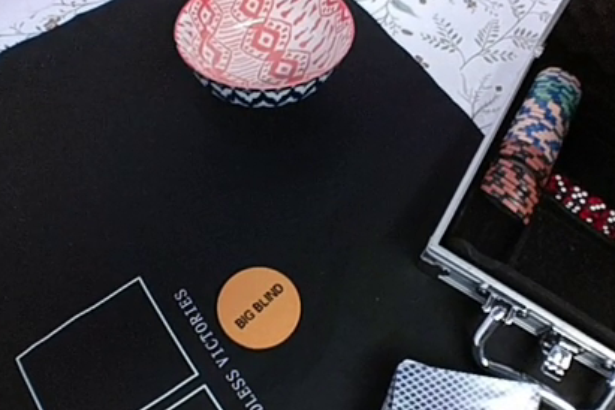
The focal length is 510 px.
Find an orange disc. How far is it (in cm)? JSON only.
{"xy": [258, 306], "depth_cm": 29.0}
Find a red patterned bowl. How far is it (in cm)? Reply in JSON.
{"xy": [261, 36], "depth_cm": 34.9}
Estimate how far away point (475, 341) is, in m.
0.291
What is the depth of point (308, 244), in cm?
31.1
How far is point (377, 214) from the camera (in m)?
0.326
